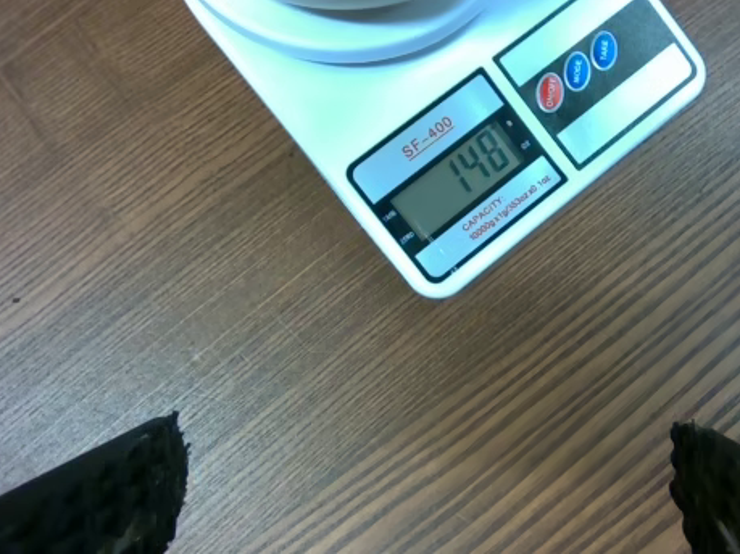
Q: How do I get my jaws over to the scale at pixel (x=460, y=100)? Need all three directions. Report lengths in inches. No need to be exact. Just the number. Positive means right and up and forward.
A: 0, 2, 5
